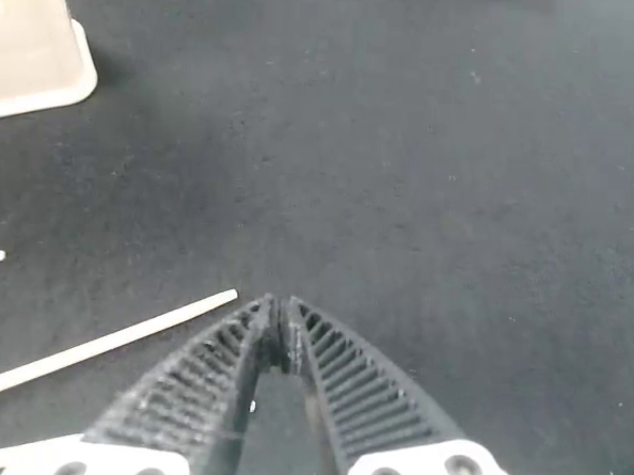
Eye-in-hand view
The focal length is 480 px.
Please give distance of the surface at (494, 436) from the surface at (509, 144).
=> 15.0cm
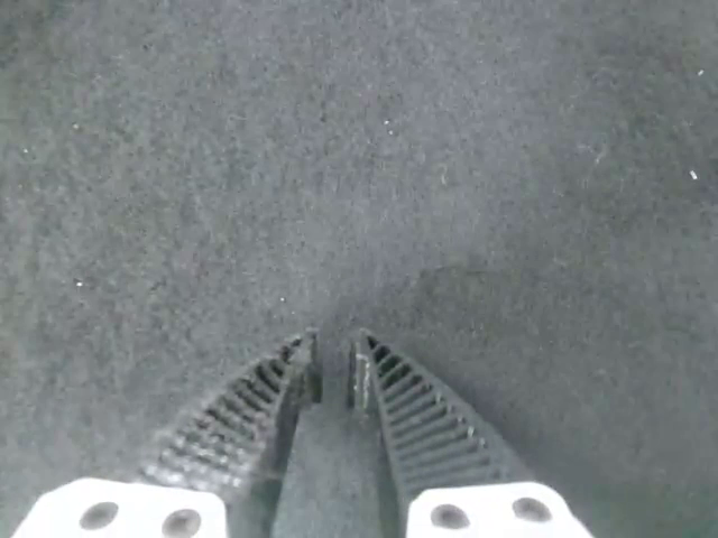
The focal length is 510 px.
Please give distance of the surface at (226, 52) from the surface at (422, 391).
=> 11.2cm
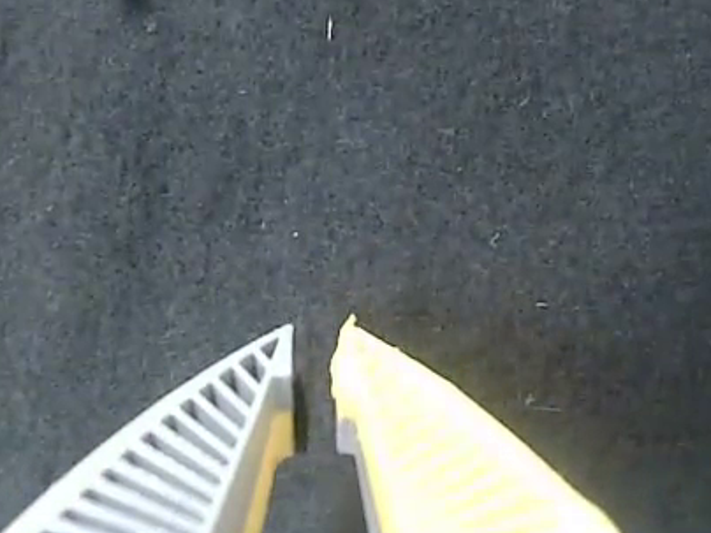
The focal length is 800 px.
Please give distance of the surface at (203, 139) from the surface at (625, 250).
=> 8.5cm
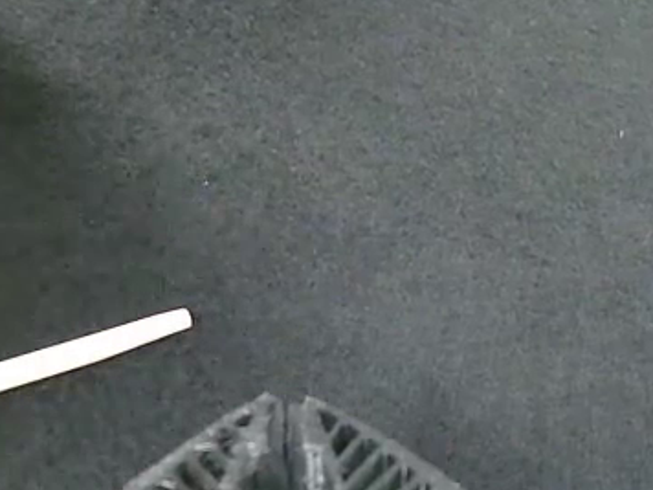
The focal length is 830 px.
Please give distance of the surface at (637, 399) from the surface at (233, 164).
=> 11.2cm
